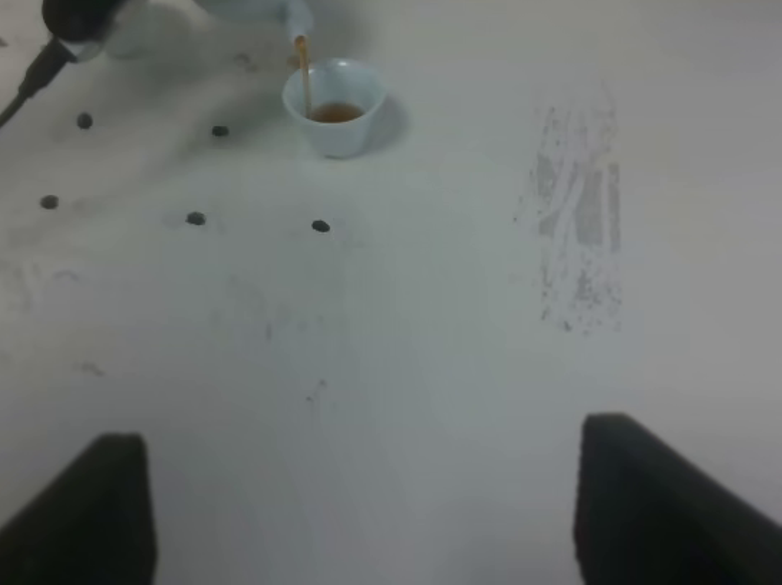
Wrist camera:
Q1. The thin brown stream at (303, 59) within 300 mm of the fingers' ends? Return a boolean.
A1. false

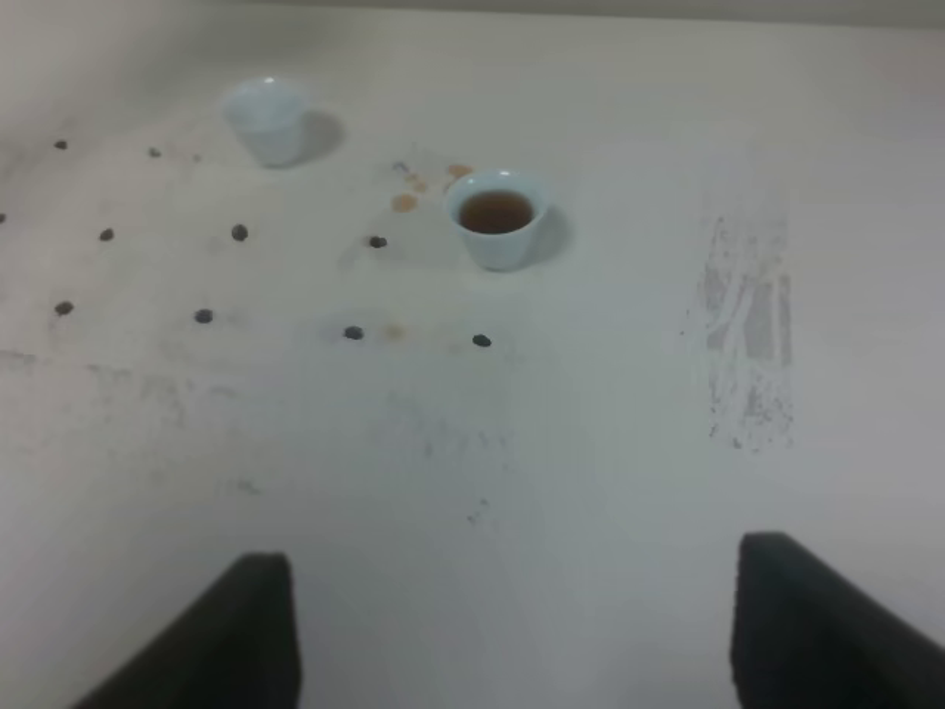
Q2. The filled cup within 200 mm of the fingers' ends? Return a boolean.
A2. false

